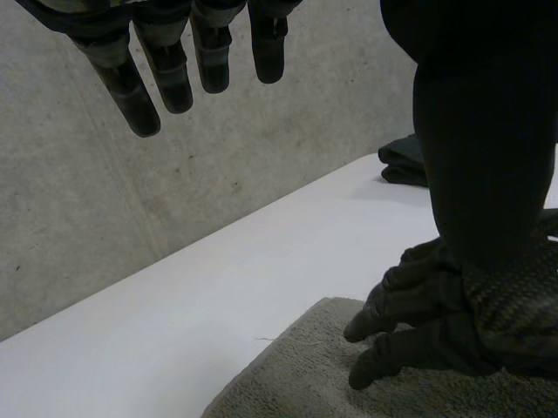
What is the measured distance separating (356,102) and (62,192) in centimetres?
74.3

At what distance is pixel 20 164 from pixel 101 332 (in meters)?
0.301

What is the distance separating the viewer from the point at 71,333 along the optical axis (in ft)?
1.642

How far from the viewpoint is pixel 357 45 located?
3.052 feet

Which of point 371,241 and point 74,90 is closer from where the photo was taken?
point 371,241

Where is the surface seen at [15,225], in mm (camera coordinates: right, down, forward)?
(-425, 21, 545)

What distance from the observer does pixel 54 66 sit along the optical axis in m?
0.552

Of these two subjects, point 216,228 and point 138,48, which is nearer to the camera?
point 138,48

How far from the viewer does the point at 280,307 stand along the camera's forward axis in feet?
1.323

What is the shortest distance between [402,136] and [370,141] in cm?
14.8

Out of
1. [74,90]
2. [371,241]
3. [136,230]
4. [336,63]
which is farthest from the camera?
[336,63]

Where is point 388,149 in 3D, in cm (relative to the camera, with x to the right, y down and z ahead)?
(20.6, -11.9, 65.0)

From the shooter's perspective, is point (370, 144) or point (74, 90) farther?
point (370, 144)

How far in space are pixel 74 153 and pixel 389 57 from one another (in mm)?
877

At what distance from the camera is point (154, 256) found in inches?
26.75

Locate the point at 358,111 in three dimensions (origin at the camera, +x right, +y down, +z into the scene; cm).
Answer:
(22.2, -28.5, 96.2)

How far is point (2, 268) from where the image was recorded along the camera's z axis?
54.2cm

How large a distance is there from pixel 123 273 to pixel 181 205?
0.560ft

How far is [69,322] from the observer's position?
1.763 ft

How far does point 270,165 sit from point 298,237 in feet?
0.941

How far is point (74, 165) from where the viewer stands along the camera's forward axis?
583mm

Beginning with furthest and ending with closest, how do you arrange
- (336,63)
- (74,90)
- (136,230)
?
1. (336,63)
2. (136,230)
3. (74,90)

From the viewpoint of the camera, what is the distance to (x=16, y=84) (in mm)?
526
